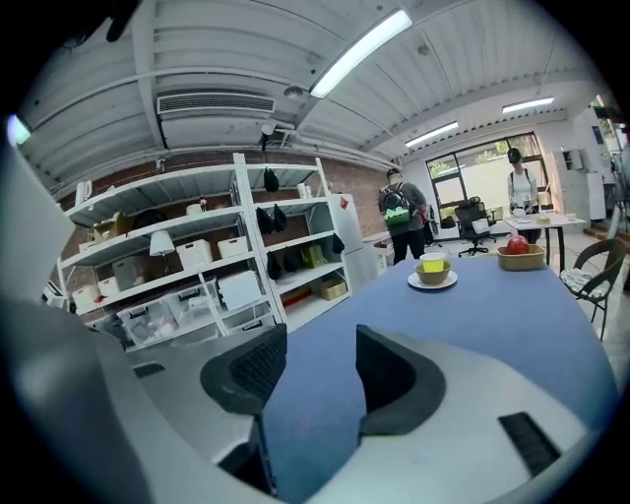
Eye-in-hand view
Which is closer to where the photo was taken from, the surface at <413, 320> or the person near <400, 221>?
Answer: the surface at <413, 320>
Of the surface at <335, 225> and the surface at <357, 301>, which sits deeper in the scene?
Answer: the surface at <335, 225>
camera distance: the surface at <308, 382> less than the surface at <407, 205>? Write 1 for yes and 0 for no.
Answer: 1
depth of the surface at <190, 313>
Answer: ~0.928 meters
